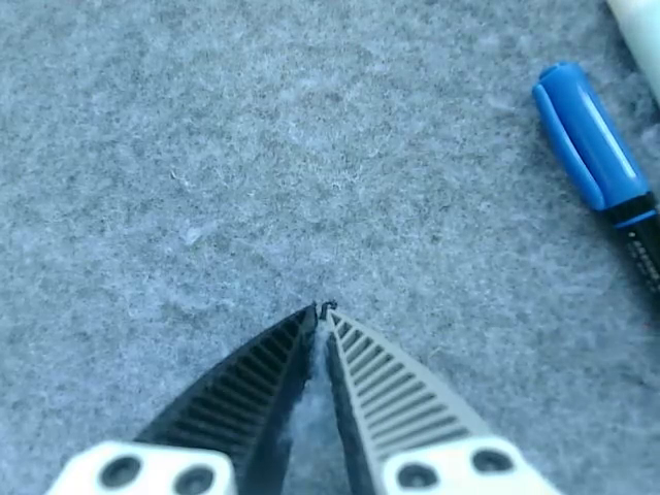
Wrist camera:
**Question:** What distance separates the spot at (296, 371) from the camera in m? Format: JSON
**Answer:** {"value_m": 0.115}

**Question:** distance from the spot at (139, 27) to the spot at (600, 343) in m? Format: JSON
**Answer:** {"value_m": 0.178}

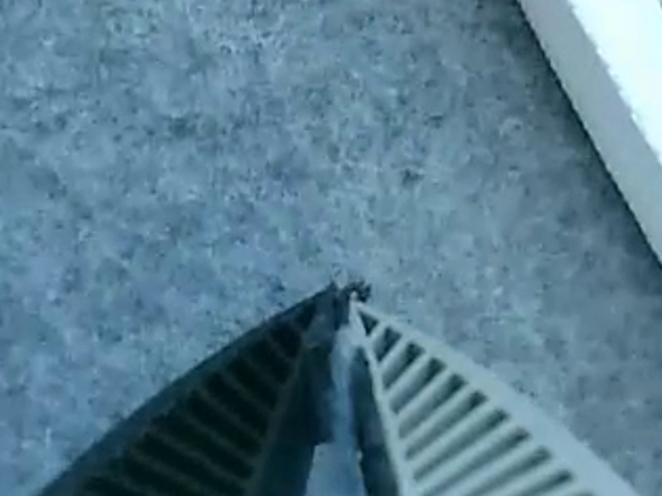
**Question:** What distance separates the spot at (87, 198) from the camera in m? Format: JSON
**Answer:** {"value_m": 0.145}

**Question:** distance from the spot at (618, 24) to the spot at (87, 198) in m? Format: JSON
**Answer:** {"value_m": 0.081}

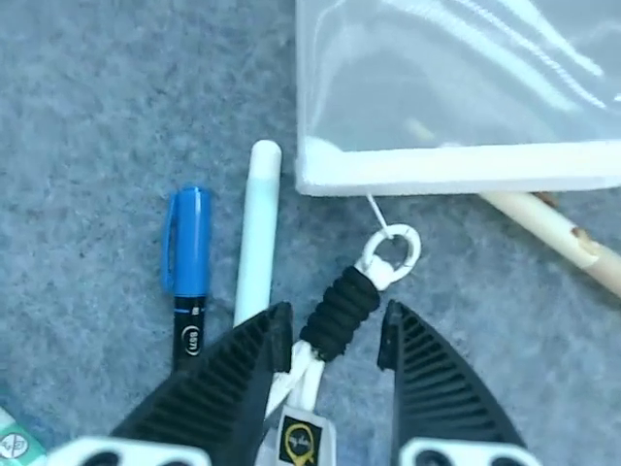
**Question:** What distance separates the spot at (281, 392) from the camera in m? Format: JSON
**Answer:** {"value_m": 0.149}

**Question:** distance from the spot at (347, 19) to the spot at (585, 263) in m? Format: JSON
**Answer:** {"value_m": 0.121}

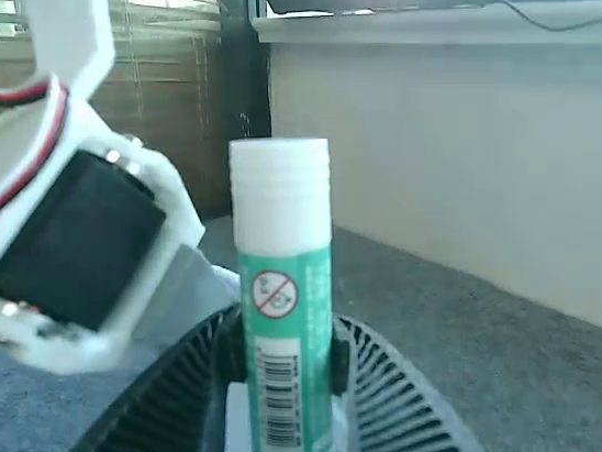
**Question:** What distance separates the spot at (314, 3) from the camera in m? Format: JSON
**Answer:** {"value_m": 0.644}

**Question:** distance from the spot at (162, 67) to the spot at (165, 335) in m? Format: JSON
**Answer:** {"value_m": 0.630}

